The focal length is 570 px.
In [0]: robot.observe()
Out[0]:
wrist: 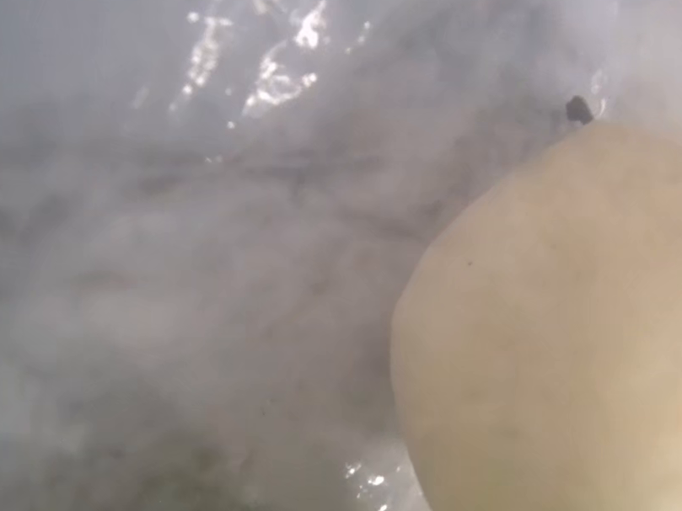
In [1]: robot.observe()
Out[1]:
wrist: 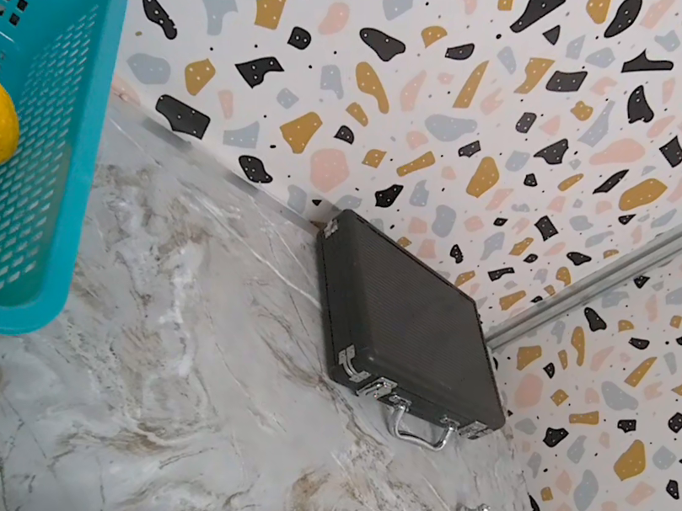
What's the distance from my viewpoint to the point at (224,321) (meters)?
0.543 metres

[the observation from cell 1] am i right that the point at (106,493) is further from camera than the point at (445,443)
no

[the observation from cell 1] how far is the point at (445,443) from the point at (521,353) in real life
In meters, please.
0.372 metres

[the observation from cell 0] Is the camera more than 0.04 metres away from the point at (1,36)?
yes

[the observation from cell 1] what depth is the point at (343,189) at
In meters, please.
0.756 metres

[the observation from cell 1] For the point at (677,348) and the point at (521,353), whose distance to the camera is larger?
the point at (521,353)

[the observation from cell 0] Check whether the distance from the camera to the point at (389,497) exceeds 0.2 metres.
no

